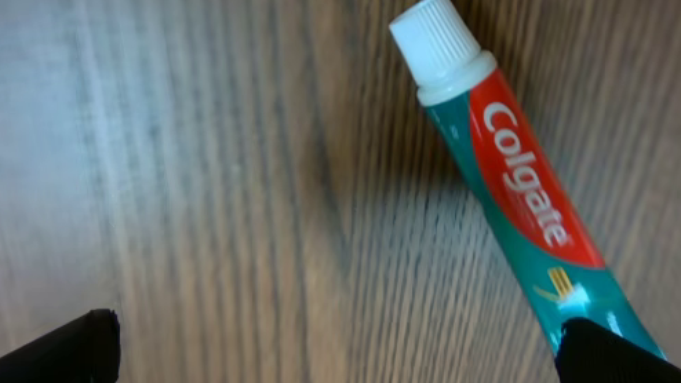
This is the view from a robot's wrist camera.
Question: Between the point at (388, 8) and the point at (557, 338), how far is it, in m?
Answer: Roughly 0.111 metres in a straight line.

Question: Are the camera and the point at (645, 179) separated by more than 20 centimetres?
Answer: no

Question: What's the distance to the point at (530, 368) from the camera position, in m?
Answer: Approximately 0.162 metres.

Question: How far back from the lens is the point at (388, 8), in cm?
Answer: It's about 12.2 centimetres away.

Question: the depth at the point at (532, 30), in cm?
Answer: That's 12.2 centimetres.

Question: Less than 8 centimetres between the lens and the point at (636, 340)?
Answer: no

